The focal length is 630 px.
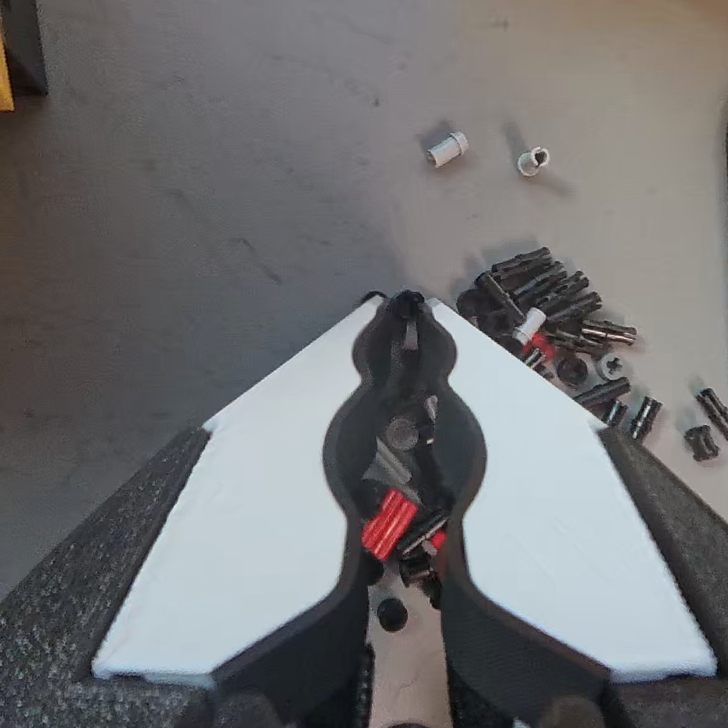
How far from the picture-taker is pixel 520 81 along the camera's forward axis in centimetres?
16.5

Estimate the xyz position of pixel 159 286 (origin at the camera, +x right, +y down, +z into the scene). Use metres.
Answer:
(-0.048, -0.018, 0.153)

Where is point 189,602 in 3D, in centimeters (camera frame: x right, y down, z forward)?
(-1.9, 2.6, 7.1)

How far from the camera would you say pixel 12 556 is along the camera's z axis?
14.9 centimetres

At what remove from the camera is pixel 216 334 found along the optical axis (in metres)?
0.155

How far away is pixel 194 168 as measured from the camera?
0.153 m

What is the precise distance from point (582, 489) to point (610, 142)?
0.122 meters

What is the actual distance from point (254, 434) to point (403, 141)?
9.7 centimetres

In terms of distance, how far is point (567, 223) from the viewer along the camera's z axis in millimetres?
167

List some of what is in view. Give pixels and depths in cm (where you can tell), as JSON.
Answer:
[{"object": "small black connector pin", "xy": [406, 322]}, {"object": "grey table", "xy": [231, 22], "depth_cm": 15.4}]

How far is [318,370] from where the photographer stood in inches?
4.30

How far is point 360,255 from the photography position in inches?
6.29

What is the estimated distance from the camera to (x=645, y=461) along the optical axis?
8.6cm
